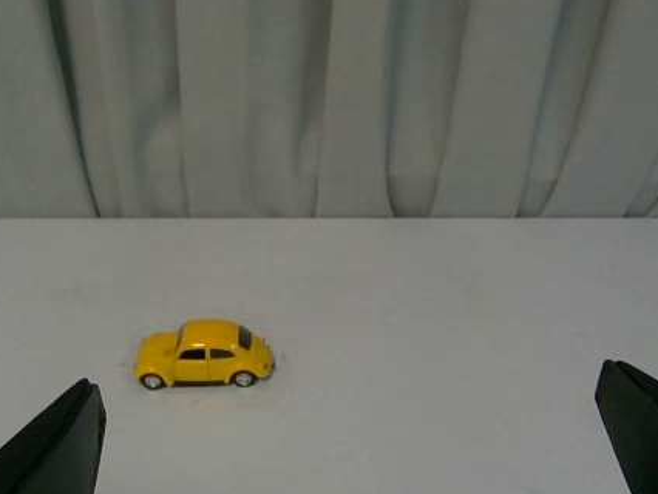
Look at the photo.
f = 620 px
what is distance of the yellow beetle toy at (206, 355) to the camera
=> I'd estimate 0.424 meters.
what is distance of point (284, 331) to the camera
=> I'd estimate 0.527 meters.
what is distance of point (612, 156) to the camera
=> I'd estimate 0.637 meters.
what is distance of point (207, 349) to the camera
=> I'd estimate 0.421 meters.
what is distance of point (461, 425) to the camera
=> I'd estimate 0.445 meters.
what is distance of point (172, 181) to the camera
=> I'd estimate 0.646 meters.
